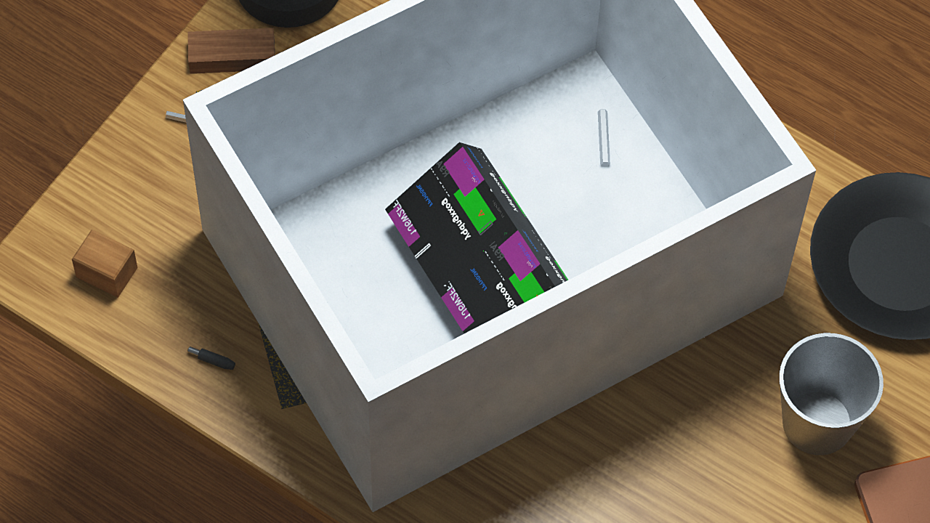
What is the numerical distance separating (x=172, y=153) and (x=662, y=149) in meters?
0.427

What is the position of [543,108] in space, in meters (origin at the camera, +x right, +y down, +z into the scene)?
(0.069, -0.135, 2.425)

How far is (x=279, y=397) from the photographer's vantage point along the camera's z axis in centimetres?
229.7

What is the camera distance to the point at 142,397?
230.5cm

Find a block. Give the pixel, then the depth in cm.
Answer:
(104,263), 231.2 cm

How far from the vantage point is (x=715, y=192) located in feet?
7.685

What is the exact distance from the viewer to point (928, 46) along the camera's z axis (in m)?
3.271

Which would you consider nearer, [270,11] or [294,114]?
[294,114]

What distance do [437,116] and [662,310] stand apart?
0.301 meters

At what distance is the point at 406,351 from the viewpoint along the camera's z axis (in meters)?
2.315

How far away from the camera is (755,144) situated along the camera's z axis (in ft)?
7.238

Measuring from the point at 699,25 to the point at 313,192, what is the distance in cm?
38.5

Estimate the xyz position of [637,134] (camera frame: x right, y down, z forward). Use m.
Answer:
(0.151, -0.111, 2.414)

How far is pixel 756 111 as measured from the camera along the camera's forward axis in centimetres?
217.5

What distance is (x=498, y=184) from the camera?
231.6 cm

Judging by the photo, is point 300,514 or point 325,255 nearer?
point 325,255

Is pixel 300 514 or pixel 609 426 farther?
pixel 300 514

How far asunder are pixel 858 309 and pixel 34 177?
3.902 feet
